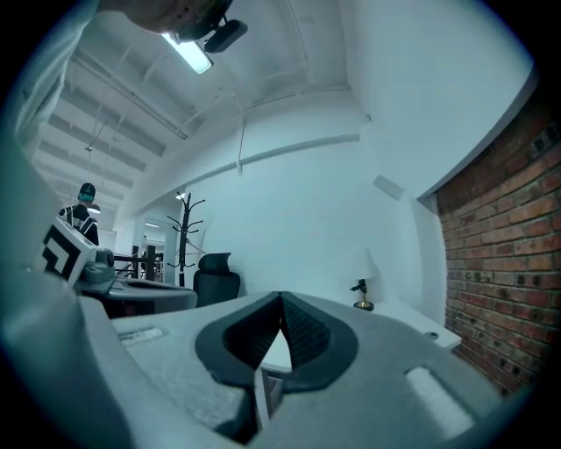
**Question:** Give the depth of the point at (284, 255) relative to the camera.
**Answer:** 1.05 meters

**Question:** Which of the point at (341, 282) and the point at (223, 217) is at the front, depth-wise?
**Answer:** The point at (341, 282)

**Question:** Which is closer to the camera if you compare the point at (193, 192) and the point at (255, 195)?
**Answer:** The point at (255, 195)

**Question:** Is distance camera to the point at (285, 146) smaller than 1 meter?
**Answer:** Nope

**Question:** How far does the camera sit from the point at (370, 310)?
**Answer:** 0.64 meters

**Question:** From the point at (284, 255), how far is the point at (223, 217)?
**Answer:** 0.81 meters

